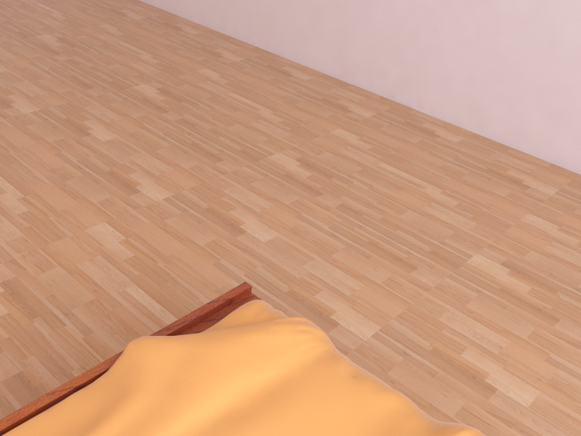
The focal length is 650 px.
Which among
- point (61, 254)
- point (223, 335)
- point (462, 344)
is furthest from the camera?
point (61, 254)

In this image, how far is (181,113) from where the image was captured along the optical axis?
8.55 ft

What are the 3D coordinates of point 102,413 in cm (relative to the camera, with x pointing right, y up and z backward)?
(-27, -28, -92)

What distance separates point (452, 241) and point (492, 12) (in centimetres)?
105

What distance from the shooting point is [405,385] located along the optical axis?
1.49 meters

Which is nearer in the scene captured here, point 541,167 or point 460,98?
point 541,167

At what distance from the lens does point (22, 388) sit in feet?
4.41

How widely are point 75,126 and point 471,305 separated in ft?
5.06

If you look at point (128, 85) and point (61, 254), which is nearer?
point (61, 254)

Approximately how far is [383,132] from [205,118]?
73 centimetres

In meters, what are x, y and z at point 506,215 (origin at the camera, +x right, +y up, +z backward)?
(0.72, 0.01, -2.20)

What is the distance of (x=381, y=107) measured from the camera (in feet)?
9.47

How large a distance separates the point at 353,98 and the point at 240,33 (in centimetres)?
90

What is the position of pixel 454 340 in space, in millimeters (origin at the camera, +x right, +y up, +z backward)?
(407, -303, -1637)

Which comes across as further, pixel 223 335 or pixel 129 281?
pixel 129 281

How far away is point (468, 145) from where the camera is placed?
8.67ft

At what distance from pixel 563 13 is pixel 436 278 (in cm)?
119

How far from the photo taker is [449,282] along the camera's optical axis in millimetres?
1842

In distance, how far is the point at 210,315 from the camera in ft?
3.88

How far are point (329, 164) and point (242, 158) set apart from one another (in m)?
0.32

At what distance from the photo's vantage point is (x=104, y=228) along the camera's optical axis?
186 cm

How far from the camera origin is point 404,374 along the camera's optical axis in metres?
1.52

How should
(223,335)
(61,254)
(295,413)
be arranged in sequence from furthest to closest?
(61,254), (223,335), (295,413)
